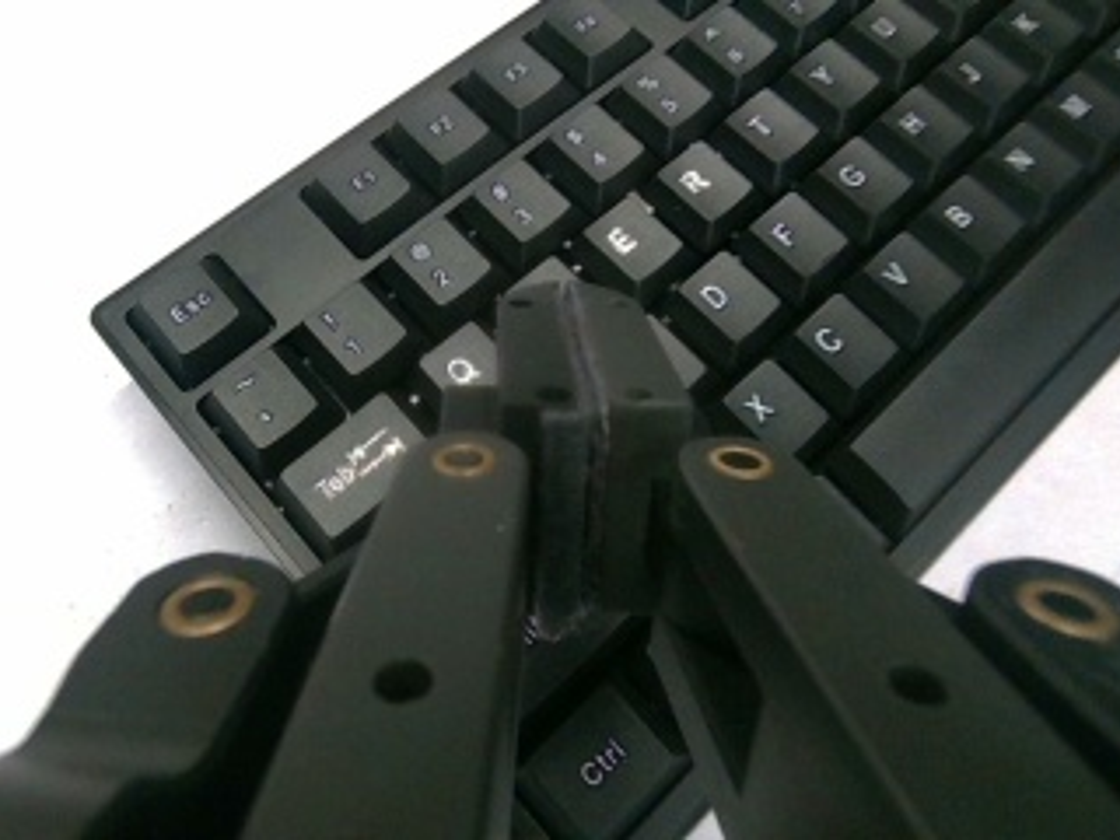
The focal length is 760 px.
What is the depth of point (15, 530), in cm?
13.5
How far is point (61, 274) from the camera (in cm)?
15.3
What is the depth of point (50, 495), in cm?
13.7
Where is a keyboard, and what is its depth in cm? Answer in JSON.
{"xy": [901, 194], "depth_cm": 13.9}
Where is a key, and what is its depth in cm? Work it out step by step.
Position in the image: (334, 481)
Endpoints: (297, 522), (413, 427)
Size in pixels = sqrt((413 - 297)**2 + (522 - 427)**2) = 150 px
Actual size ~ 2.3 cm
Depth = focal length * actual size / size in pixels = 760 * 2.3 / 150 = 11.7 cm
